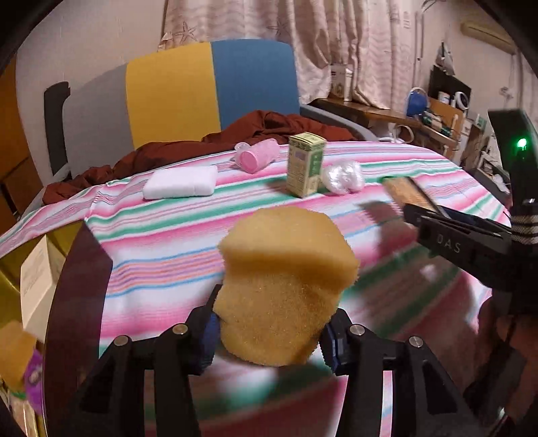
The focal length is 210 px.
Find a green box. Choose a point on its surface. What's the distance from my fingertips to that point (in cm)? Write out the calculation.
Where the fingertips would meet: pixel (266, 288), depth ≈ 13.1 cm
Green box: pixel (306, 165), depth ≈ 21.2 cm
Ahead = object depth - fingertip depth = 21.2 - 13.1 = 8.1 cm
Right of the fingertips ≈ 4.3 cm
Down from the fingertips ≈ -11.0 cm
Straight-line distance = √(ahead² + right² + down²) = √(8.1² + 4.3² + (-11.0)²) = 14.3 cm
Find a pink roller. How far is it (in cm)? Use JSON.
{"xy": [256, 156], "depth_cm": 27.3}
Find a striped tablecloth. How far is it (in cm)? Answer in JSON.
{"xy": [151, 242], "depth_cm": 18.3}
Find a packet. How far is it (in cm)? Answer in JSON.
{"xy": [407, 195], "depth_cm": 17.6}
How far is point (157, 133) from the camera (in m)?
0.68
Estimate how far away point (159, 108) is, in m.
0.63
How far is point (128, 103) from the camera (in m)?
0.57
